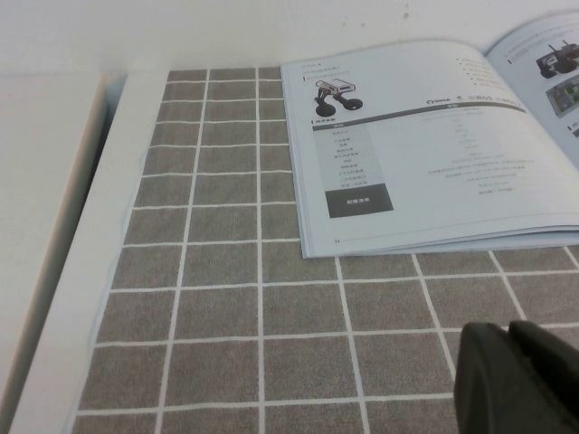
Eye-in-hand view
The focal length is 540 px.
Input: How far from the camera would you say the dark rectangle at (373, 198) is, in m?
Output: Around 0.390 metres
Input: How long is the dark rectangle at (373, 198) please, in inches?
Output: Around 1.7 inches
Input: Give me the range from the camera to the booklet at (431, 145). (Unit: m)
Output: Around 0.434 metres
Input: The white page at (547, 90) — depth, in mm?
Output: Around 498 millimetres
